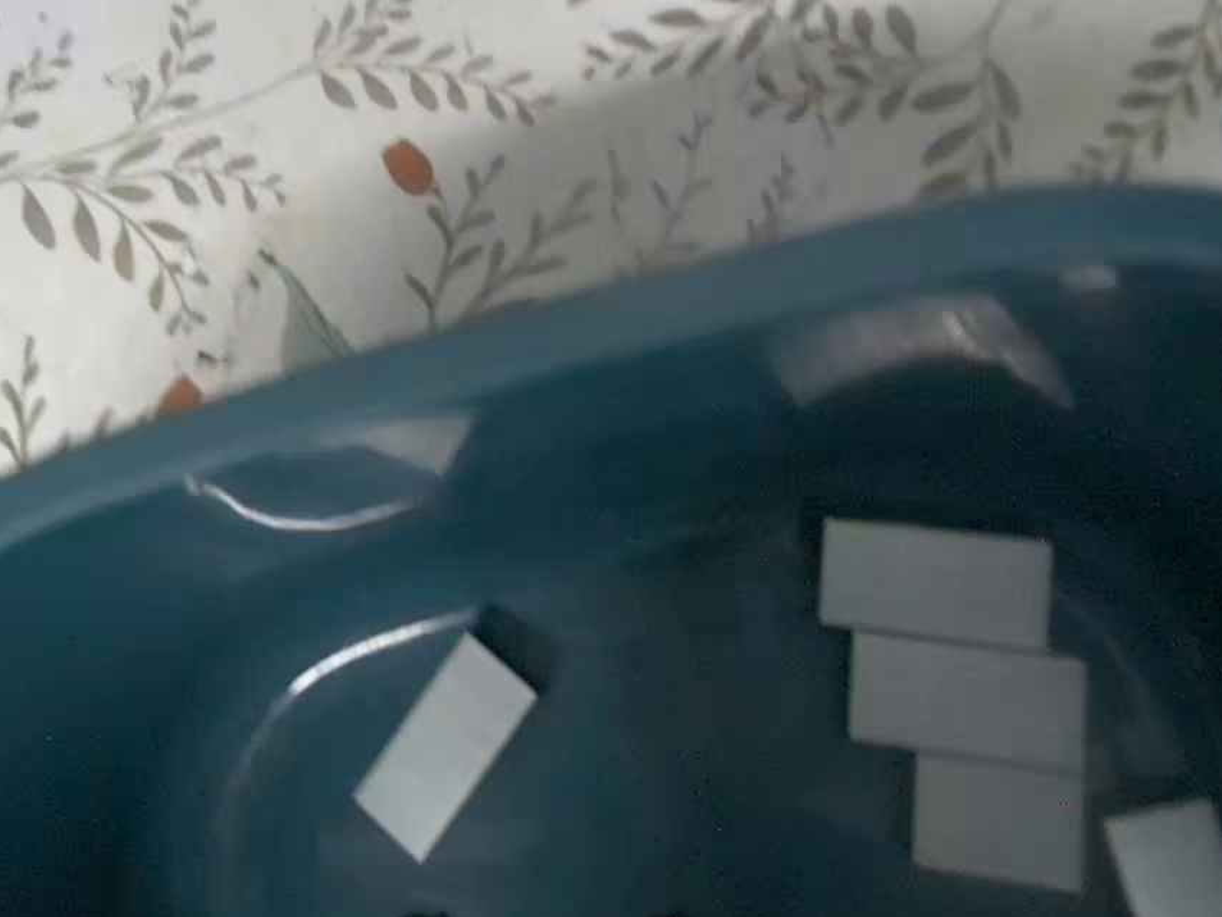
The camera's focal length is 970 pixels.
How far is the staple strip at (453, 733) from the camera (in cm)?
12.2
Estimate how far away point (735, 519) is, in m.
0.128
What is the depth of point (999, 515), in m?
0.122
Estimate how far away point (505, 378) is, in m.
0.075
